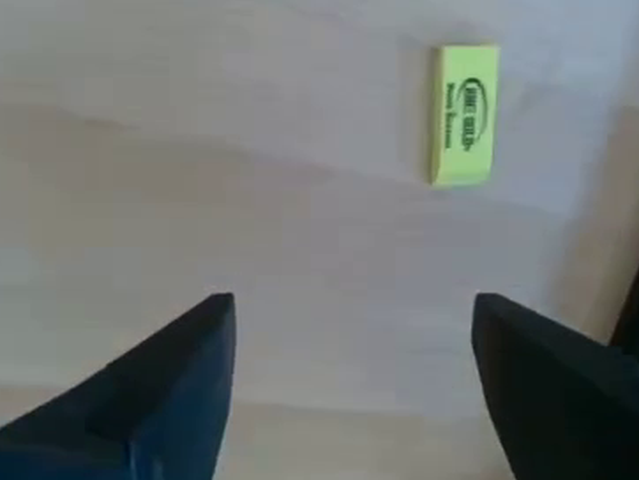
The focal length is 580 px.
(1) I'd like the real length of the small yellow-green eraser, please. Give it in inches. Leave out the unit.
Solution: 1.9
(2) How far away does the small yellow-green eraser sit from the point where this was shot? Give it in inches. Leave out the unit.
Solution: 8.0
